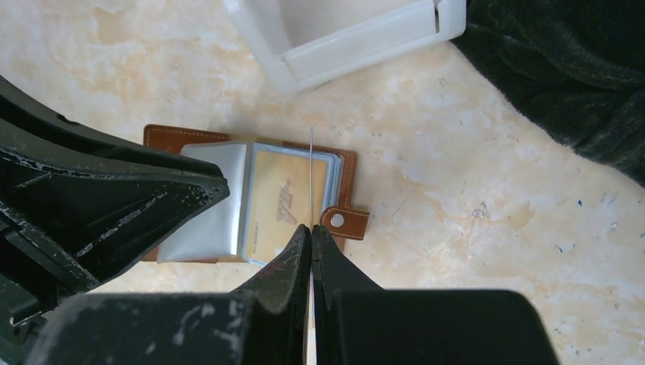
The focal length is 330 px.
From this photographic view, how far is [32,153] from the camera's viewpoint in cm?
12.0

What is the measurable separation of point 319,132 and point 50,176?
16.2 cm

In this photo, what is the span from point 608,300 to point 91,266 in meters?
0.317

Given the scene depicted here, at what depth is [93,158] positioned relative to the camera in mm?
143

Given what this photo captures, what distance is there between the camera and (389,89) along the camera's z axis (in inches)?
9.14

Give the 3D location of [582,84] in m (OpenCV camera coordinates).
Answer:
(0.132, -0.051, 0.165)

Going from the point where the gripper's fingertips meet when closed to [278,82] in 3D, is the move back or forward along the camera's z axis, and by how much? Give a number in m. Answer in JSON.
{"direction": "forward", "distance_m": 0.058}

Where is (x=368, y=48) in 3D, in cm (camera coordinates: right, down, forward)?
(2.7, -8.2, 19.6)

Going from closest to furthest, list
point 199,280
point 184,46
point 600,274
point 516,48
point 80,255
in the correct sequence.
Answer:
1. point 80,255
2. point 516,48
3. point 600,274
4. point 184,46
5. point 199,280

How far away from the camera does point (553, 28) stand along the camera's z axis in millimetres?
159

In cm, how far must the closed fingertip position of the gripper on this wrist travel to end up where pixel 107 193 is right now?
9.6

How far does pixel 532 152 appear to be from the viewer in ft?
0.720

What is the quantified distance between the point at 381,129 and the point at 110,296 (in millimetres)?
220

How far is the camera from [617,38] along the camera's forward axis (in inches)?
5.59

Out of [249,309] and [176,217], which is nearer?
[249,309]

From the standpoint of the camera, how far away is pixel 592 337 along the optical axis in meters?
0.230

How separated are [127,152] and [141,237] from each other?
45 millimetres

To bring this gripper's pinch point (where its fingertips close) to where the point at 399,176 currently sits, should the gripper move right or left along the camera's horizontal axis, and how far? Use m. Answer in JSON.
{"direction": "right", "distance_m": 0.060}

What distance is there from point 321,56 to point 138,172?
121 millimetres

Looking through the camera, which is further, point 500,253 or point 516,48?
point 500,253

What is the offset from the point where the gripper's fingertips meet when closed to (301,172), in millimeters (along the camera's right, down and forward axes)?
(-12, -29, 92)

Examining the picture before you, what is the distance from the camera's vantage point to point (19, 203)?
12.5 cm

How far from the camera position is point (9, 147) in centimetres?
11.4

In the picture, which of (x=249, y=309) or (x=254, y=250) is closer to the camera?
(x=249, y=309)

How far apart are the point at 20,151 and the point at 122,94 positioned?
0.183m

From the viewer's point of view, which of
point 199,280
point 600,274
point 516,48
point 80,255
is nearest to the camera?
point 80,255

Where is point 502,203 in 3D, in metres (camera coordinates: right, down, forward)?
(0.125, 0.013, 0.228)
